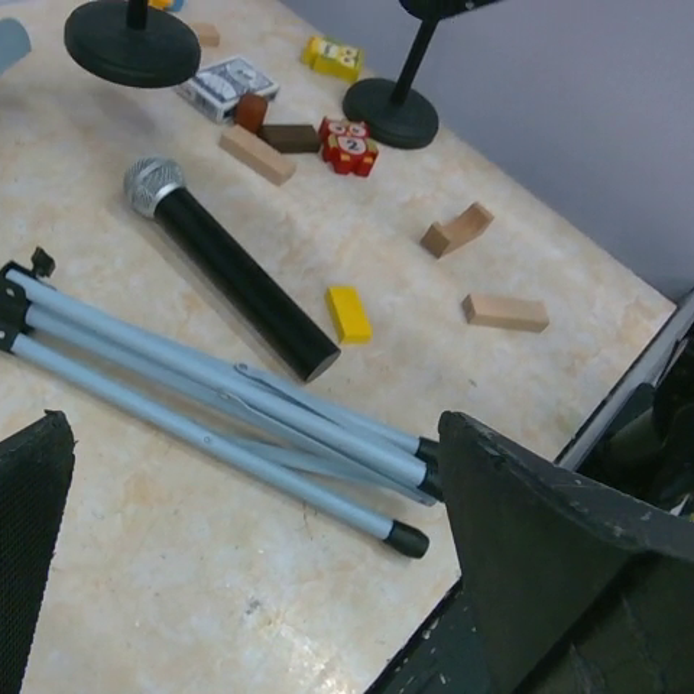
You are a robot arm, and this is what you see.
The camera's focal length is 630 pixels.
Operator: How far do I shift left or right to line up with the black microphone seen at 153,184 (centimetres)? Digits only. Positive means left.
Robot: 8.2
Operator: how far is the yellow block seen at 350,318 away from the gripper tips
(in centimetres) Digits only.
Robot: 36.7
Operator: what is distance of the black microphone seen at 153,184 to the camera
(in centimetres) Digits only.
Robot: 49.9
